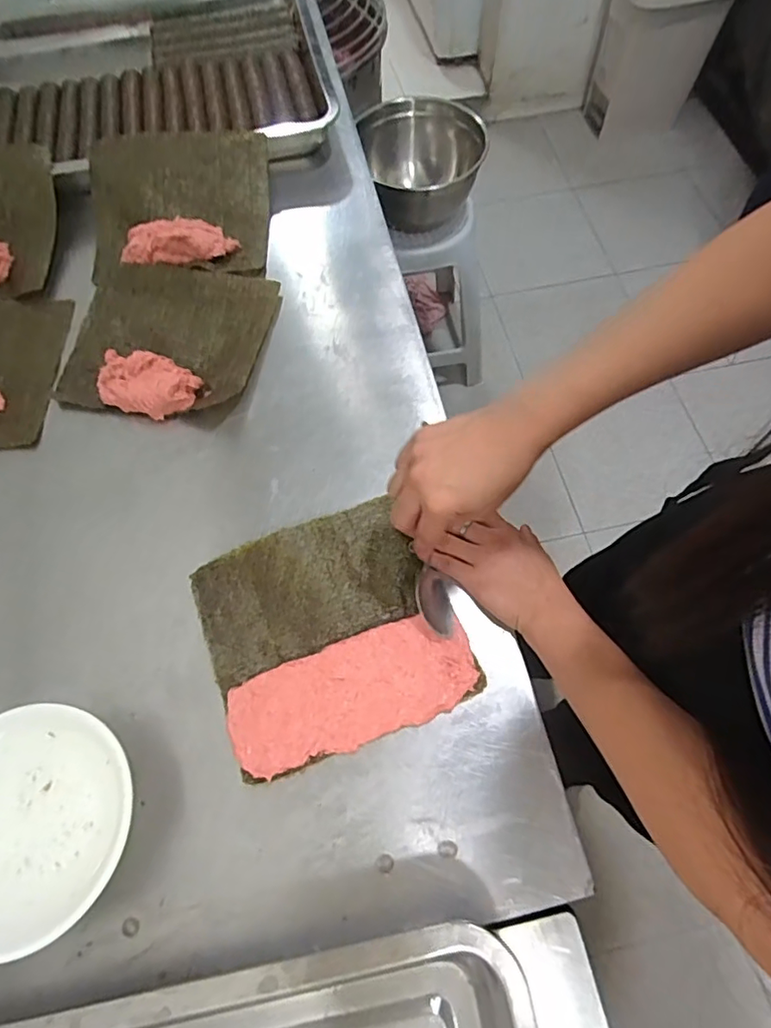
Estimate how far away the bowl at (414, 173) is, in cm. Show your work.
Endpoints: (422, 96), (422, 233)
Real size ≈ 26.9 cm
Apparent size = 233 − 96 = 137 px
Focal length ≈ 550 px
Depth = focal length × real size ÷ apparent size = 550 × 26.9 ÷ 137 = 108.0 cm
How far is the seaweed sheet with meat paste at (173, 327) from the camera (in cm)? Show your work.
Endpoints: (56, 399), (278, 284)
Real size ≈ 25.8 cm
Apparent size = √((278 − 56)² + (399 − 284)²) = 250 px
Depth = focal length × real size ÷ apparent size = 550 × 25.8 ÷ 250 = 56.8 cm
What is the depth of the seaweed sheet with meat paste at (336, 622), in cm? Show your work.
Endpoints: (215, 680), (445, 590)
Real size ≈ 20.1 cm
Apparent size = √((445 − 215)² + (680 − 590)²) = 247 px
Depth = focal length × real size ÷ apparent size = 550 × 20.1 ÷ 247 = 44.8 cm
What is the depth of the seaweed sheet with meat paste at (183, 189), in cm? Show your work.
Endpoints: (92, 209), (270, 209)
Real size ≈ 20.3 cm
Apparent size = 270 − 92 = 178 px
Depth = focal length × real size ÷ apparent size = 550 × 20.3 ÷ 178 = 62.7 cm
